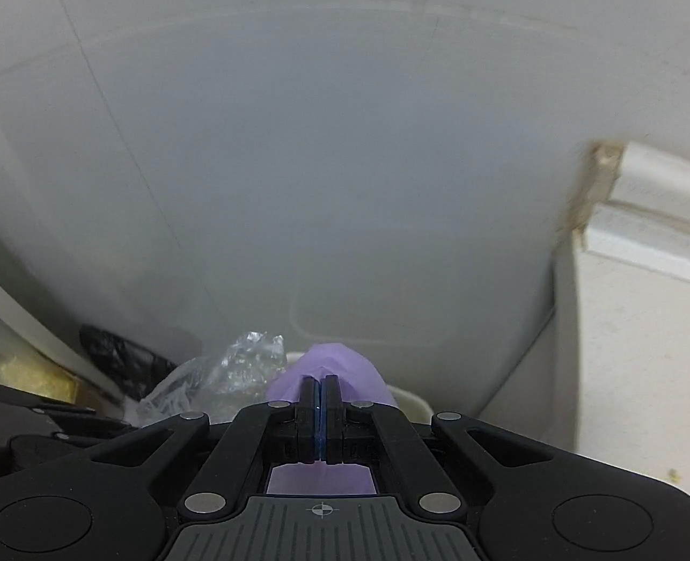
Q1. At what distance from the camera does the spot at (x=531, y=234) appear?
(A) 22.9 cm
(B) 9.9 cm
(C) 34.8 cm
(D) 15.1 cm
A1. A

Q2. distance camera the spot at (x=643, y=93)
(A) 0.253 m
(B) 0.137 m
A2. B

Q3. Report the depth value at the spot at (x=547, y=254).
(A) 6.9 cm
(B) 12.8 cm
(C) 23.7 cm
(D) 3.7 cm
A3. C

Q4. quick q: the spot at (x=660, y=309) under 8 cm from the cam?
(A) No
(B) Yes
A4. A

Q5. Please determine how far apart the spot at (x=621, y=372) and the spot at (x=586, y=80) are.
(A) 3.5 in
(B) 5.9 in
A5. B

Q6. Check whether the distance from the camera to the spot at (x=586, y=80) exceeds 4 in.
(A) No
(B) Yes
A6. B

